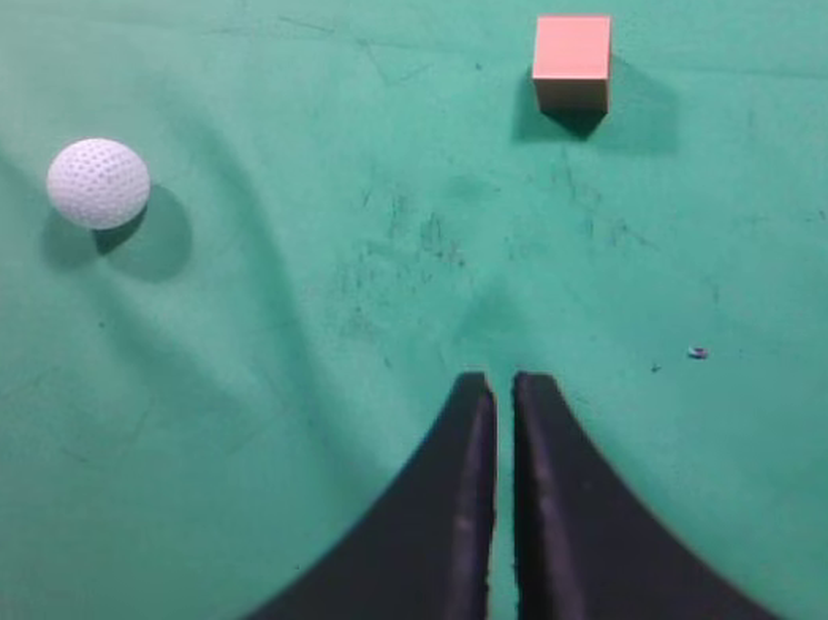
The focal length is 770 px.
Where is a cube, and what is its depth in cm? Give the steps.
Location: (573, 43)
Edges: (570, 109), (573, 15)
Size in the image = √((573 − 570)² + (109 − 15)²) = 94 px
True size ≈ 3.9 cm
Distance = focal length × true size / size in the image = 770 × 3.9 / 94 = 31.9 cm
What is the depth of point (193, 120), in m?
0.376
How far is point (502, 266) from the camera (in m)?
0.324
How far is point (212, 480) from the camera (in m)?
0.313
